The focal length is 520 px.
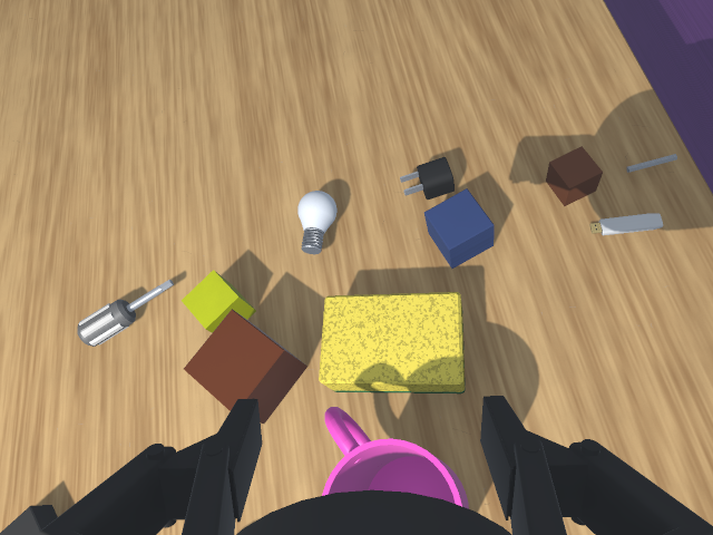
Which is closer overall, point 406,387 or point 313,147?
point 406,387

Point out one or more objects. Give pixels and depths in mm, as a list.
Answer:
- bulb (315,219): 420 mm
- mug (387,467): 356 mm
- sponge (393,343): 353 mm
- plug (431,178): 411 mm
- cube (245,366): 355 mm
- block (459,227): 377 mm

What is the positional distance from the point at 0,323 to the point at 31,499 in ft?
0.554

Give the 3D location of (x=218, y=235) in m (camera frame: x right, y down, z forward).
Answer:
(-0.124, -0.029, 0.468)

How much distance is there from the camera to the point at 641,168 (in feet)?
1.315

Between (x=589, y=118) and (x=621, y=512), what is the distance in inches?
15.05

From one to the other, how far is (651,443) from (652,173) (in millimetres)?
201

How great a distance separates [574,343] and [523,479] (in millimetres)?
270

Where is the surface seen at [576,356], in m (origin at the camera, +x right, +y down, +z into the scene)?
(0.153, 0.062, 0.361)

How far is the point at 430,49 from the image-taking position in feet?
1.631

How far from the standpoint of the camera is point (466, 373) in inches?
14.68

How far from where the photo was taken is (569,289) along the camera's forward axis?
0.380 metres

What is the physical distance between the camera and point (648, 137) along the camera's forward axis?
412 millimetres

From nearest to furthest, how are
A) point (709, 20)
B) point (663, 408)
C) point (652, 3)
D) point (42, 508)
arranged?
point (663, 408), point (42, 508), point (709, 20), point (652, 3)

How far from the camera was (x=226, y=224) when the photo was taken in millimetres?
471

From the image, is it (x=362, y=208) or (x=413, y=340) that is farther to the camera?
(x=362, y=208)

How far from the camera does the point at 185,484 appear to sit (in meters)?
0.131

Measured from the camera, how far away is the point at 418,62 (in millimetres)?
494
